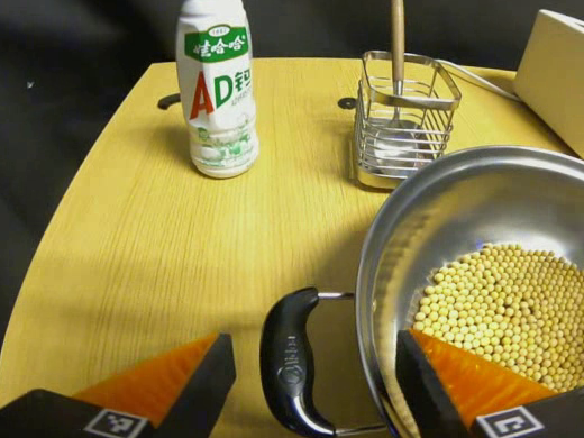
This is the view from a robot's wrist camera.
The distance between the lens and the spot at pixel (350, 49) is 612 mm.
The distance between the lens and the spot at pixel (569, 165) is 220 mm.
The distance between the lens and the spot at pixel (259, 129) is 386 mm.
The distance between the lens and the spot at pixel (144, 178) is 317 mm.
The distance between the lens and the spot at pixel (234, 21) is 215 mm.
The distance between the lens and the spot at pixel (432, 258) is 239 mm.
